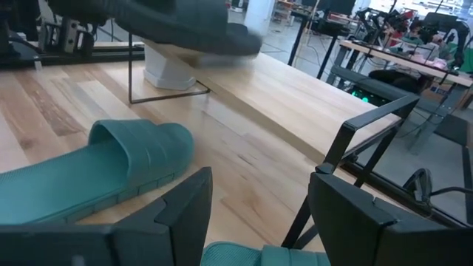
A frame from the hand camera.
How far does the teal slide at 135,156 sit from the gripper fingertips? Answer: approx. 21 centimetres
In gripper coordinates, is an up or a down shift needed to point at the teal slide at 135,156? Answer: down
